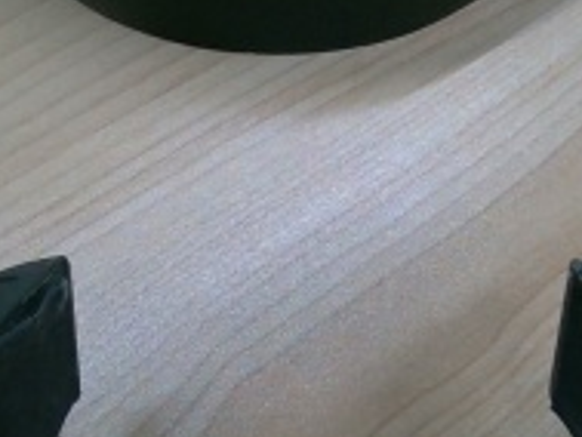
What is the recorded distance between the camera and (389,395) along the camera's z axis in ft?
0.38

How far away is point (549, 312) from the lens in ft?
0.42

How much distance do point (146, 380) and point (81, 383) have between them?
0.01 meters

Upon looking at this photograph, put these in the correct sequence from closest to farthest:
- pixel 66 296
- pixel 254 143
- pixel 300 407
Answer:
pixel 66 296
pixel 300 407
pixel 254 143

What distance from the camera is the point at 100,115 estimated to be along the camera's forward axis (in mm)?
146

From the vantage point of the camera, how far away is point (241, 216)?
0.14 meters

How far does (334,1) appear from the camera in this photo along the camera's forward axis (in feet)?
0.49

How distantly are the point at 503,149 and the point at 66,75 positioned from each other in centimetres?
9.9

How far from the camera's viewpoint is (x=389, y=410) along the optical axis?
115 mm

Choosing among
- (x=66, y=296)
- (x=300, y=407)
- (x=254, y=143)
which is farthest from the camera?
(x=254, y=143)

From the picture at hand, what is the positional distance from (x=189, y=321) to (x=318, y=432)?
0.101ft

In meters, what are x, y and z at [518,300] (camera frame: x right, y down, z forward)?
(0.043, 0.016, 0.128)

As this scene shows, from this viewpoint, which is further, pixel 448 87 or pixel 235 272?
pixel 448 87

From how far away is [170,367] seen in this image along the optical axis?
117mm

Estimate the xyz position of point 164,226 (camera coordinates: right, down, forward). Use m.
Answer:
(-0.025, 0.002, 0.132)

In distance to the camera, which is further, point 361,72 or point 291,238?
point 361,72

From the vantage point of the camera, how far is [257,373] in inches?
4.62

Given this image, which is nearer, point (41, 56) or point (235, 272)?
point (235, 272)

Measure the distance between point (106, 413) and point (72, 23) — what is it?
0.10 meters

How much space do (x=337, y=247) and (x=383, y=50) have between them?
0.181ft

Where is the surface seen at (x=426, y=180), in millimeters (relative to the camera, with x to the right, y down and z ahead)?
(28, -8, 142)

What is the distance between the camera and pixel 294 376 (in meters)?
0.12
